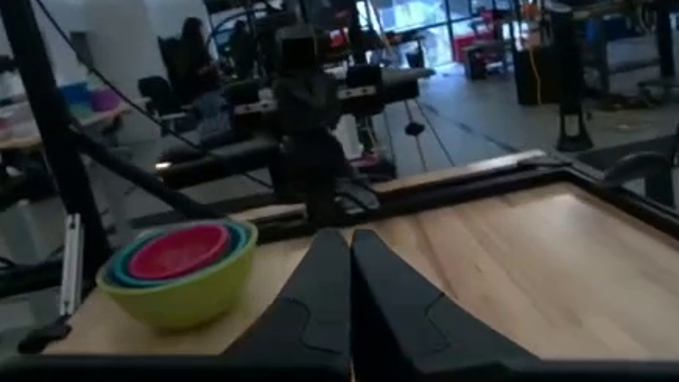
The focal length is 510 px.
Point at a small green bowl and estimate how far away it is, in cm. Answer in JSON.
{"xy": [184, 303], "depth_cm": 52.1}
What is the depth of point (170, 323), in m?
0.540
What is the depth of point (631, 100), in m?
3.849
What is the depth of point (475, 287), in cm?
51.9
